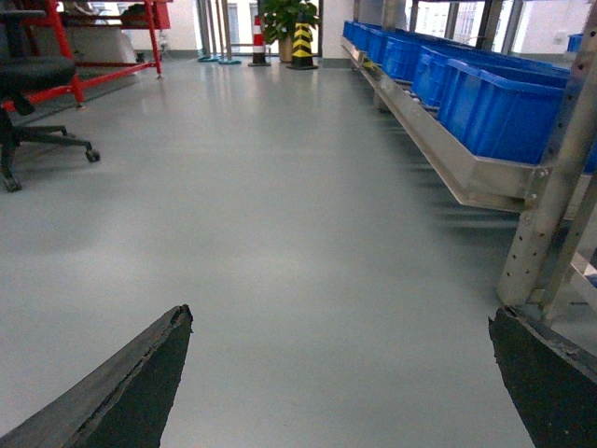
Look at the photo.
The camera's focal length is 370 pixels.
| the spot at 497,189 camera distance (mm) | 801 |
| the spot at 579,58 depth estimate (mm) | 666 |
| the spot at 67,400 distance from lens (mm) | 69 |
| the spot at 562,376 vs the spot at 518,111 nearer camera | spot at 562,376 |
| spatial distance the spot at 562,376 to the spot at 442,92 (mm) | 1270 |
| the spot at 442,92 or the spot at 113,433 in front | spot at 113,433 |
